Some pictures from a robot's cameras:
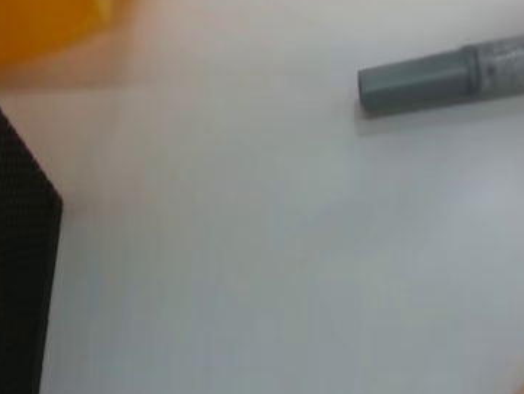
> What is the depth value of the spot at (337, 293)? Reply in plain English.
The z-distance from the camera to the spot at (337, 293) is 245 mm.
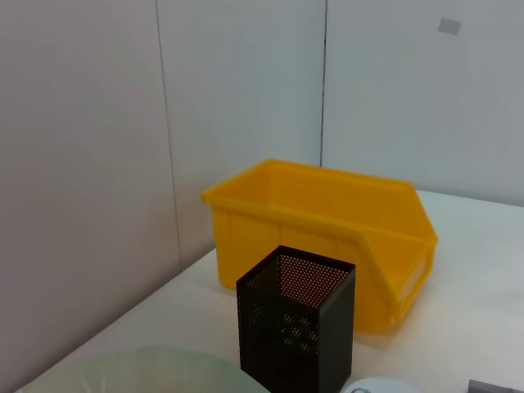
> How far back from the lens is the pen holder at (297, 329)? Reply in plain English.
In camera coordinates, the pen holder at (297, 329) has a depth of 364 mm.
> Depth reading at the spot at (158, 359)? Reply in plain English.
The spot at (158, 359) sits 390 mm from the camera.
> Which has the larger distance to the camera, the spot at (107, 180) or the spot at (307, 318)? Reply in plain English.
When the spot at (107, 180) and the spot at (307, 318) are compared by camera distance, the farther is the spot at (107, 180).
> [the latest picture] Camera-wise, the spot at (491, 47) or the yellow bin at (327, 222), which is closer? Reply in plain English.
Of the yellow bin at (327, 222) and the spot at (491, 47), the one nearer the lens is the yellow bin at (327, 222).
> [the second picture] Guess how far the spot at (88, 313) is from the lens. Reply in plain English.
The spot at (88, 313) is at a depth of 509 mm.
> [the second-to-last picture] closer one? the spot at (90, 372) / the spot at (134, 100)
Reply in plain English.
Checking the spot at (90, 372) against the spot at (134, 100), the one with less depth is the spot at (90, 372).
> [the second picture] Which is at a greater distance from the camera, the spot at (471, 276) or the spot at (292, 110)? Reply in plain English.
From the camera's viewpoint, the farther of the spot at (471, 276) and the spot at (292, 110) is the spot at (292, 110).
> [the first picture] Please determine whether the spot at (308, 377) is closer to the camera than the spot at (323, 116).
yes
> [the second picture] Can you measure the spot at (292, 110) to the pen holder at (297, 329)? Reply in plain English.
The vector from the spot at (292, 110) to the pen holder at (297, 329) has a length of 498 mm.
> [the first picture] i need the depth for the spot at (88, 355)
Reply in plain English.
The spot at (88, 355) has a depth from the camera of 246 mm.
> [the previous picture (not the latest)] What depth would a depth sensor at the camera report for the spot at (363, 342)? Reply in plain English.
The camera is separated from the spot at (363, 342) by 237 mm.
